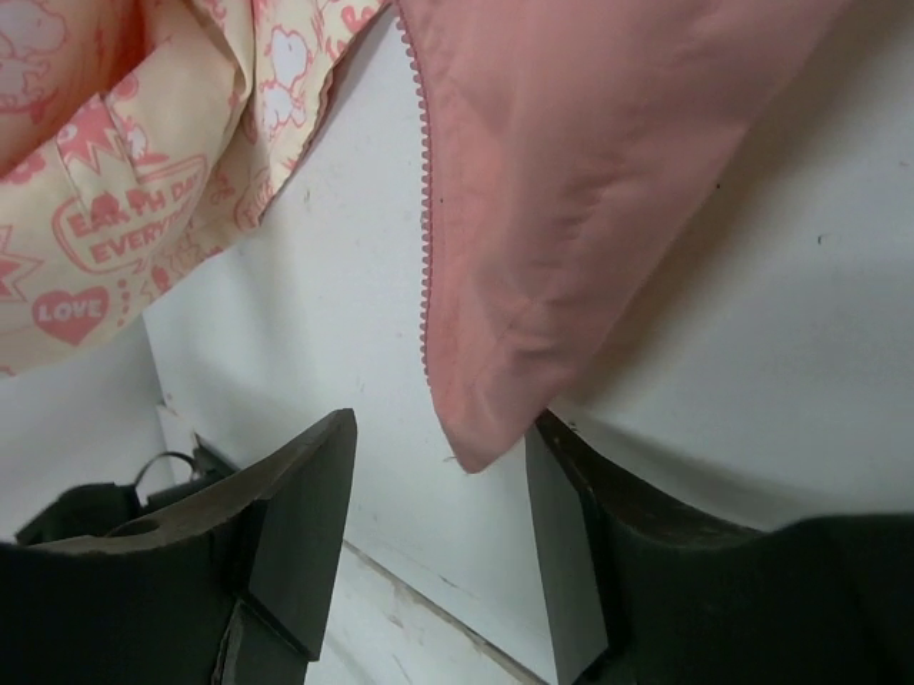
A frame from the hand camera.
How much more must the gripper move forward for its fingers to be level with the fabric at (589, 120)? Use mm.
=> 10 mm
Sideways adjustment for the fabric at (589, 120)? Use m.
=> 0.027 m right
